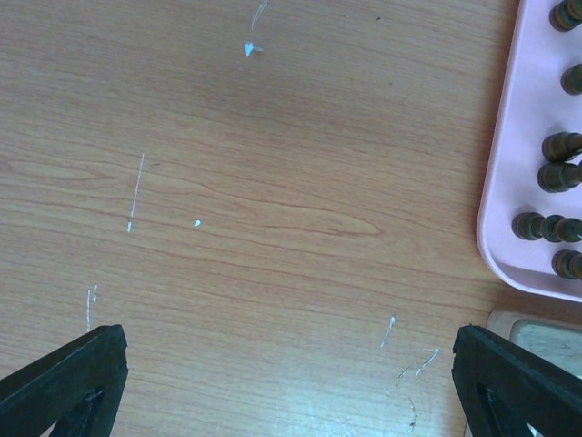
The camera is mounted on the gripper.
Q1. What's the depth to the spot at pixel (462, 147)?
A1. 0.209 meters

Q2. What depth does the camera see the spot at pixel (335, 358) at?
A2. 0.209 meters

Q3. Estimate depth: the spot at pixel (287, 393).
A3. 0.209 meters

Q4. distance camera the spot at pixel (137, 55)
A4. 0.207 meters

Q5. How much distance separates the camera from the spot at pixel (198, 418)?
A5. 0.208 meters

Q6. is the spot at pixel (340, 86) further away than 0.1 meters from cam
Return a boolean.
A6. true

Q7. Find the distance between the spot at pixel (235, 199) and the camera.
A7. 0.208 meters

